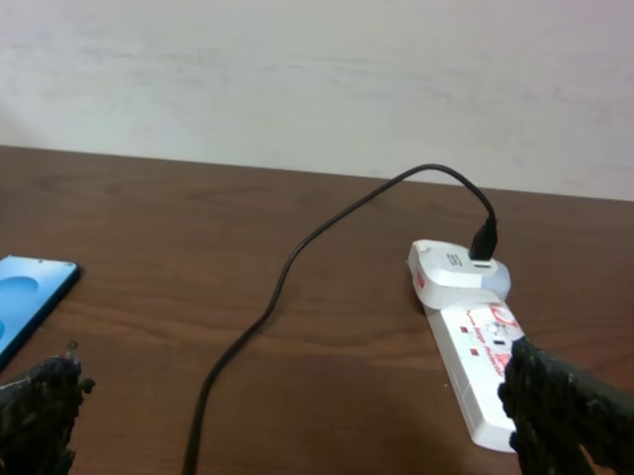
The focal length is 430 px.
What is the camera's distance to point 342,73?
0.56 m

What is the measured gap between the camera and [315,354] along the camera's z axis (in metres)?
0.32

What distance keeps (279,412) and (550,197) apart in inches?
20.93

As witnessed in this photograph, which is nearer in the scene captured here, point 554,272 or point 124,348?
point 124,348

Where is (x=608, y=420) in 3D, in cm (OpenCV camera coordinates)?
(4.5, 2.8, 7.0)

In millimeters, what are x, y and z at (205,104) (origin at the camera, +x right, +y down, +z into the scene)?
(-152, -180, 568)

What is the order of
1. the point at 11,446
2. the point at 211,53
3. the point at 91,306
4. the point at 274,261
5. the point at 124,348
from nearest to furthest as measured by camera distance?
the point at 11,446 → the point at 124,348 → the point at 91,306 → the point at 274,261 → the point at 211,53

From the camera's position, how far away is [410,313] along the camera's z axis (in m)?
0.38

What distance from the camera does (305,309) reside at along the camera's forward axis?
1.205 ft

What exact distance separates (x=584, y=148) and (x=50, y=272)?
68.1cm

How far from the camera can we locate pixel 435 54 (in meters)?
0.55

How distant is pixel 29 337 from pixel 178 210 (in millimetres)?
219

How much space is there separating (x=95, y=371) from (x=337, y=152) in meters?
0.43

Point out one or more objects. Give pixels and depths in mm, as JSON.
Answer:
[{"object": "pale wall", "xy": [283, 79], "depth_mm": 558}]

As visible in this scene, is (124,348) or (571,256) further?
(571,256)

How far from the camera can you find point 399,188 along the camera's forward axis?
1.994ft

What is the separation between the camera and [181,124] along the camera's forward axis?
22.87 inches

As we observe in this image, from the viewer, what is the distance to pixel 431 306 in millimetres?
354
